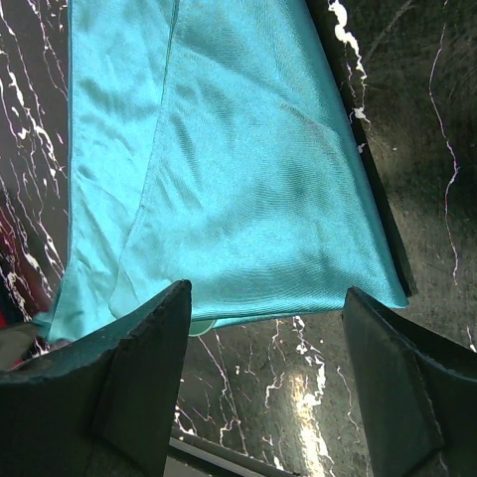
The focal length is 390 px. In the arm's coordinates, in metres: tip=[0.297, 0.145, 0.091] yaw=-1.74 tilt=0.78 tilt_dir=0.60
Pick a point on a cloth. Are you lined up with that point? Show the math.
Cloth: at (218, 176)
Spot straight below the gripper: (338, 242)
Offset right in the picture ~ -0.084 m
Offset up in the picture ~ 0.026 m
Picture right, in the arm's axes = (cos(yaw), sin(yaw)) = (cos(-1.74), sin(-1.74)) = (-0.168, -0.986)
Picture up, in the arm's axes = (-sin(yaw), cos(yaw)) = (0.986, -0.168)
Move = offset right * picture right + offset up * picture up = -0.084 * (-0.168, -0.986) + 0.026 * (0.986, -0.168) = (0.040, 0.078) m
Target = tip + move = (0.297, 0.145) + (0.040, 0.078) = (0.337, 0.223) m
Distance to move = sqrt(0.040**2 + 0.078**2) = 0.088 m
Lined up (within 0.02 m)? 0.088 >= 0.02, so no
